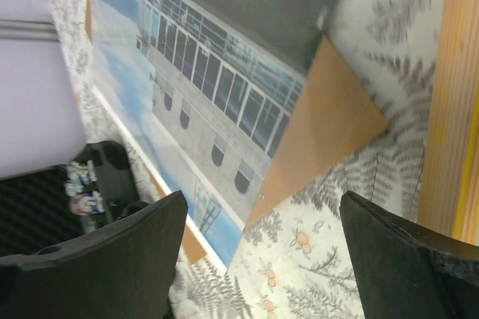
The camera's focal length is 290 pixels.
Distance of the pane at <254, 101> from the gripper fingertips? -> 86 mm
